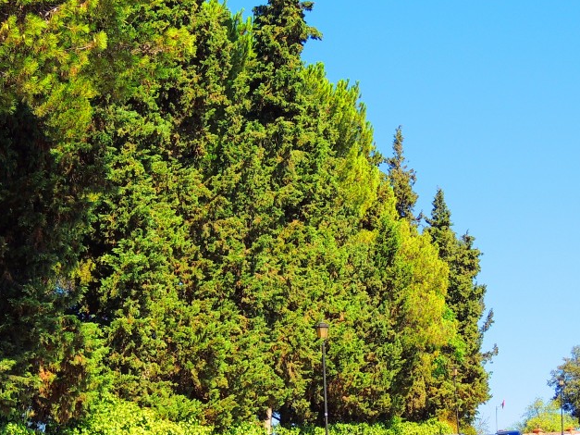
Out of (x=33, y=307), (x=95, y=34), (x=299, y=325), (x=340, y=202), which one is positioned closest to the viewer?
(x=95, y=34)

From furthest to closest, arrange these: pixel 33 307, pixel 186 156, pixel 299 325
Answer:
pixel 299 325, pixel 186 156, pixel 33 307

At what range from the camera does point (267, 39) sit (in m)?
41.6

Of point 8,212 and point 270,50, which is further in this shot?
point 270,50

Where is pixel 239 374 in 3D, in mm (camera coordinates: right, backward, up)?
(-1458, -31124, -4502)

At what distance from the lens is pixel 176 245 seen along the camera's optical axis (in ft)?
94.9

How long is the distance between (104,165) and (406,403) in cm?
3954

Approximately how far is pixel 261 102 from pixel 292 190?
3.69 metres

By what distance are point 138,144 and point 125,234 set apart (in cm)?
230

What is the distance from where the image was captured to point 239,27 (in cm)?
4272

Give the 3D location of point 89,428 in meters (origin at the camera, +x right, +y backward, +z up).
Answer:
(-4.24, -22.70, -4.44)

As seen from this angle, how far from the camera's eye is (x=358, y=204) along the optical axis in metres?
52.0

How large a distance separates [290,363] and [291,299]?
7.49 feet

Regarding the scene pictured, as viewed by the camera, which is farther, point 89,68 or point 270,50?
point 270,50

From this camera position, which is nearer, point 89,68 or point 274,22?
point 89,68

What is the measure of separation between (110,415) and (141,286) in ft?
11.4

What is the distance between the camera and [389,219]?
5273 centimetres

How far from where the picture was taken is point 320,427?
1633 inches

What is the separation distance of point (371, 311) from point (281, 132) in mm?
11378

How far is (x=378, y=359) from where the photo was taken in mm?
47881

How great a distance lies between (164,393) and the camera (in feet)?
87.6

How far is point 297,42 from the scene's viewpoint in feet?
140

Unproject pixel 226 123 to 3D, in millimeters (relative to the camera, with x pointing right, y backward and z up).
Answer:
(-1909, -32693, 2799)
